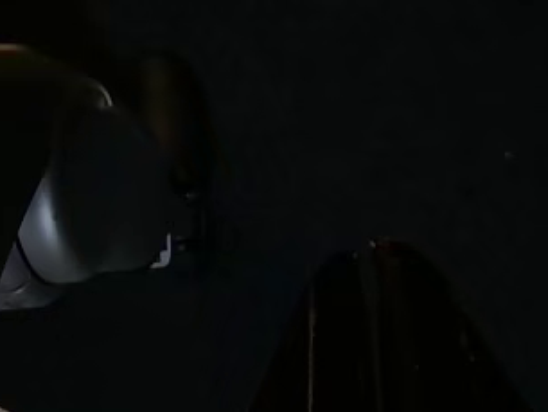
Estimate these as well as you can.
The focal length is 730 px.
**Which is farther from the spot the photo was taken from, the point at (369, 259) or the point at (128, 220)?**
The point at (128, 220)

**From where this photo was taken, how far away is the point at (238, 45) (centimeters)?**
62.7 cm

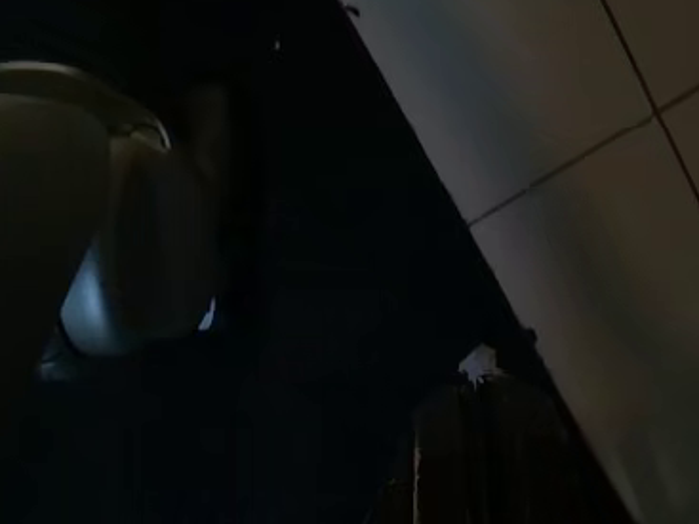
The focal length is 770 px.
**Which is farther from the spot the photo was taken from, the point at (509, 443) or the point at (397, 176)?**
The point at (397, 176)

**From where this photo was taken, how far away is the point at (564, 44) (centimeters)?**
58.7 cm

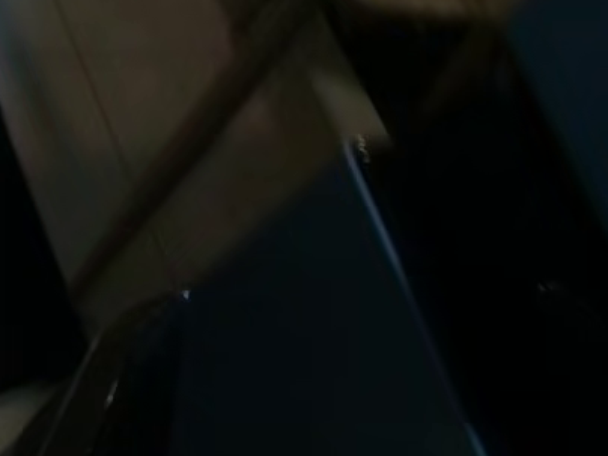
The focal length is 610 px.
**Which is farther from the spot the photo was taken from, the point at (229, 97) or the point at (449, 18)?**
The point at (229, 97)

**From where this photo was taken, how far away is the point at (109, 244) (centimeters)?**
81.4 cm

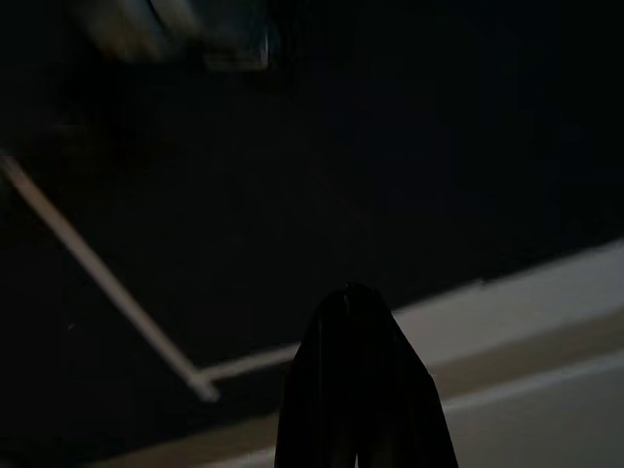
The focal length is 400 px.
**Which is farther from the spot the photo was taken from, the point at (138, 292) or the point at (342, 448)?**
The point at (138, 292)

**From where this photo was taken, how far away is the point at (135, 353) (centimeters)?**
73.7 cm

